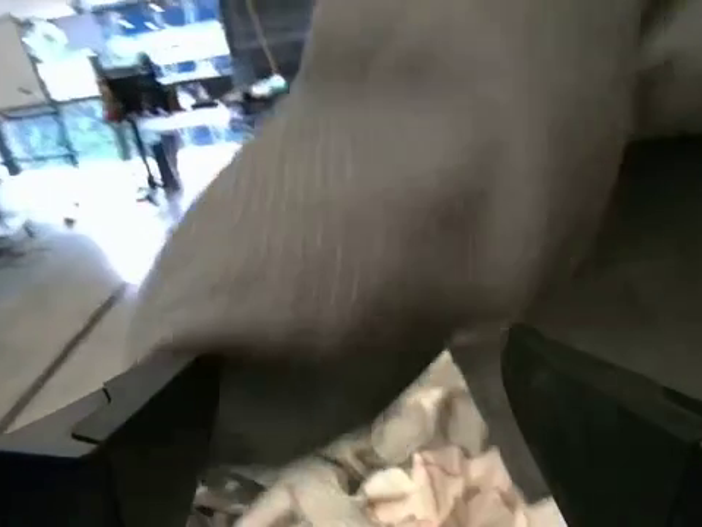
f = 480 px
Let me know the depth of the spot at pixel x=221, y=47. Give it in meters. A rough figure will do. Return JSON.
Answer:
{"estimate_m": 4.2}
Tell me the depth offset from the spot at pixel x=246, y=502 to the spot at pixel x=41, y=341. Give it in meters. A rough figure will do. Return JSON.
Answer:
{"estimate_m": 1.9}
Relative to the camera, is the spot at pixel x=0, y=172 farther off than the spot at pixel x=32, y=353? Return JSON.
Answer:
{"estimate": true}
The spot at pixel x=51, y=28 — depth (meters)? A rough figure will do. Return JSON.
Answer:
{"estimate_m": 4.1}
Does the spot at pixel x=69, y=185 sit beyond the 5.9 m mark from the camera? Return JSON.
Answer:
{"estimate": false}
Kindly provide the distance between the spot at pixel x=32, y=353 and the spot at pixel x=69, y=185. Give it in meters. A rough figure will do. Return JSON.
Answer:
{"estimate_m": 2.8}
Measure the straight-line distance from the spot at pixel x=221, y=47 to the spot at pixel x=51, y=28. Give it in meters. A rough figure will do. Return JSON.
Answer:
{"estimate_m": 1.6}
